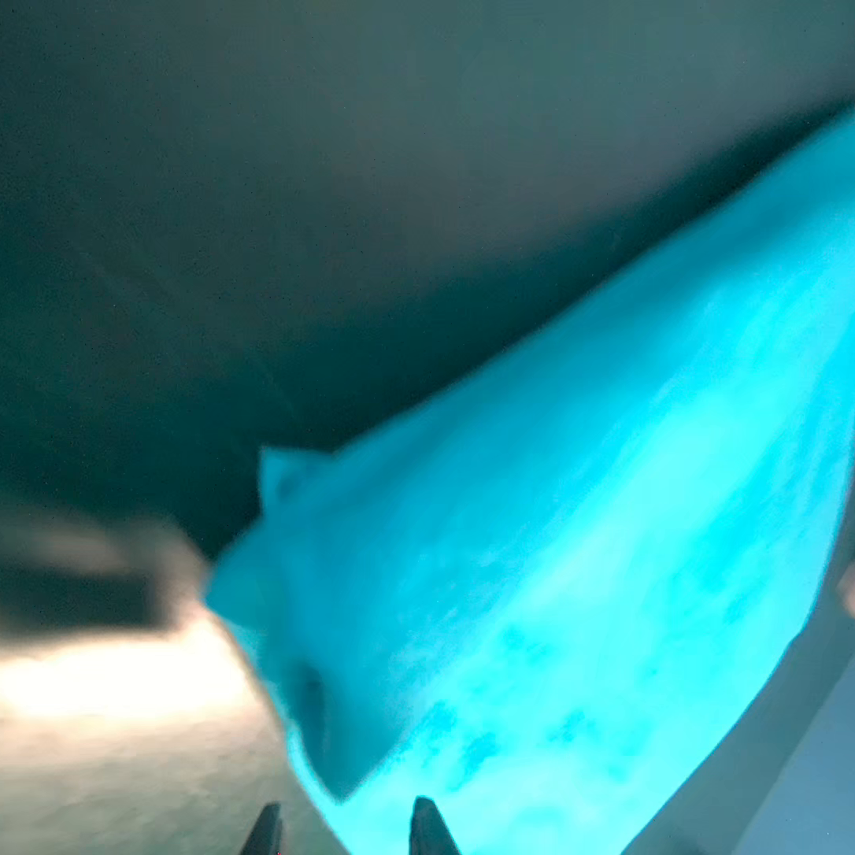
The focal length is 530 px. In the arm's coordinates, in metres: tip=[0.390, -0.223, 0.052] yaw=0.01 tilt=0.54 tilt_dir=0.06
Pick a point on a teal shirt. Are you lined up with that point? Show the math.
Teal shirt: pixel (623, 573)
Spot straight below the gripper: (258, 652)
Gap right in the image ~ 0.094 m
Gap up in the image ~ 0.005 m
Image right, in the arm's axes = (cos(yaw), sin(yaw)) = (cos(0.01), sin(0.01)) = (1.000, 0.010)
Image up, in the arm's axes = (-sin(yaw), cos(yaw)) = (-0.010, 1.000)
Move = gap right * image right + gap up * image up = 0.094 * (1.000, 0.010) + 0.005 * (-0.010, 1.000) = (0.094, 0.006) m
New position = tip + move = (0.390, -0.223) + (0.094, 0.006) = (0.484, -0.217) m
Length of the move = sqrt(0.094**2 + 0.006**2) = 0.094 m
Lined up (within 0.02 m)? 0.094 >= 0.02, so no
